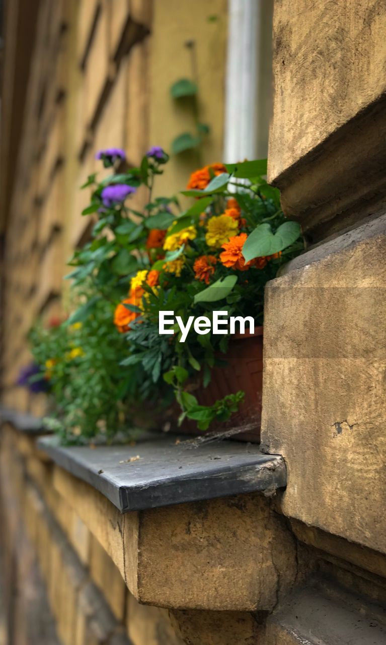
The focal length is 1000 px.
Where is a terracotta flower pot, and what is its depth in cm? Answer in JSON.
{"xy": [234, 382], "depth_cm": 152.7}
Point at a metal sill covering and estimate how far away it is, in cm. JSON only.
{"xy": [169, 469], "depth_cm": 132.7}
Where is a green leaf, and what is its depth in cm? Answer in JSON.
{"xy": [270, 240], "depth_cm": 139.9}
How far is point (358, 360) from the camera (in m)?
1.182
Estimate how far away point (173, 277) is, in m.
1.625
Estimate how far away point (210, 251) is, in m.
1.608
